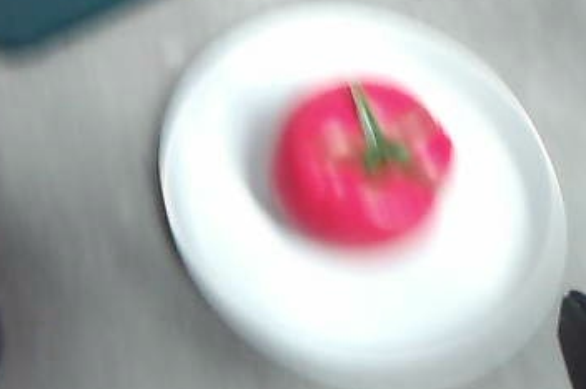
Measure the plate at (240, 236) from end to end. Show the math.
True size ≈ 20.7 cm
Edge pixels: (268, 13), (454, 385)
Size in the image = √((454 - 268)² + (385 - 13)²) = 416 px
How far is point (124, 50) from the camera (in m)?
0.38
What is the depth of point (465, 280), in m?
0.35
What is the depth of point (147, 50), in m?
0.38
